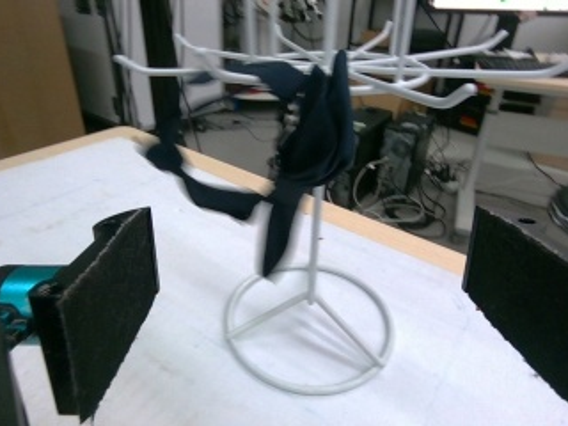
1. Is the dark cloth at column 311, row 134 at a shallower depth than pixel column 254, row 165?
Yes.
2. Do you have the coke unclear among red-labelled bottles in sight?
No.
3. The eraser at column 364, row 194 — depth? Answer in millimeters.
I can't find the eraser in this picture.
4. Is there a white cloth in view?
No.
